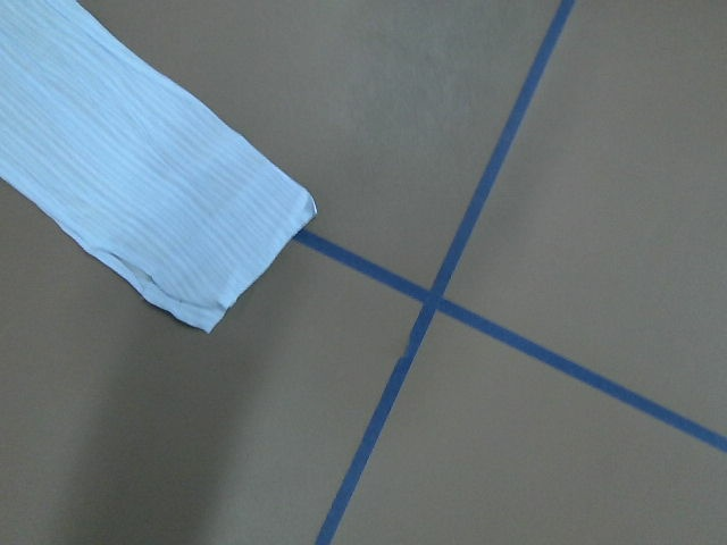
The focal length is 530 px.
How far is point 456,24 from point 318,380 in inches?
10.92

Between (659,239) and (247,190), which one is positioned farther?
(659,239)

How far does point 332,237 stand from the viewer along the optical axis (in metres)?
0.366

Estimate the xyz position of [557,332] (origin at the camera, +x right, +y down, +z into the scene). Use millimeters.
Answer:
(140, 45, 383)

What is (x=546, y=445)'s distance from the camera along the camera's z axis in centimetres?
37.6

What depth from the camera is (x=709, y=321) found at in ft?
1.310

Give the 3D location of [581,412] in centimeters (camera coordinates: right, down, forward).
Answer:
(15.7, 10.3, 38.1)

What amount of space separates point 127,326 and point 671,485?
1.326 feet

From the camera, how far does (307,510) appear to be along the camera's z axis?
1.152ft

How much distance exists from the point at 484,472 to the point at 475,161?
222 mm

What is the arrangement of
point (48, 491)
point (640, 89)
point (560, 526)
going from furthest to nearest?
1. point (640, 89)
2. point (560, 526)
3. point (48, 491)

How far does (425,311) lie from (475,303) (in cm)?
3.7

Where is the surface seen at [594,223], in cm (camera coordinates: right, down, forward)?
(17.1, -3.6, 39.1)

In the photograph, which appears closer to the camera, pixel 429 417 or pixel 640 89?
pixel 429 417

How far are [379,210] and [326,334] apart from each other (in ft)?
0.310

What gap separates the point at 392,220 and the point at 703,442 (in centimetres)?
28.7

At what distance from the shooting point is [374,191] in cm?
37.2

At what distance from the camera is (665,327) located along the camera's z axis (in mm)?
394

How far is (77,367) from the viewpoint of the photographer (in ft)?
1.110

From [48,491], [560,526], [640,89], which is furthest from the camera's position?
[640,89]

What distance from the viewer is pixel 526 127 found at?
15.34 inches

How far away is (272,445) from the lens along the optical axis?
351mm

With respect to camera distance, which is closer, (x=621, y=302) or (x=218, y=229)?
(x=218, y=229)
